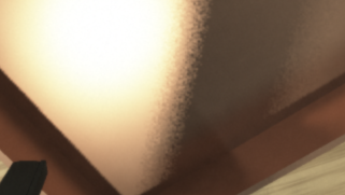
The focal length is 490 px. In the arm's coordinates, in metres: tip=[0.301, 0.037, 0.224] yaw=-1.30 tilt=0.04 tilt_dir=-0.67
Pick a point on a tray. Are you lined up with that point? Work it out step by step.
Tray: at (198, 14)
Spot straight below the gripper: (185, 15)
Gap right in the image ~ 0.008 m
Gap up in the image ~ 0.001 m
Image right, in the arm's axes = (cos(yaw), sin(yaw)) = (cos(-1.30), sin(-1.30)) = (0.267, -0.964)
Image up, in the arm's axes = (-sin(yaw), cos(yaw)) = (0.964, 0.267)
Move = gap right * image right + gap up * image up = 0.008 * (0.267, -0.964) + 0.001 * (0.964, 0.267) = (0.003, -0.007) m
Goal = tip + move = (0.301, 0.037) + (0.003, -0.007) = (0.304, 0.030) m
Distance to move = sqrt(0.003**2 + (-0.007)**2) = 0.008 m
Lined up (within 0.02 m)? 0.008 < 0.02, so yes
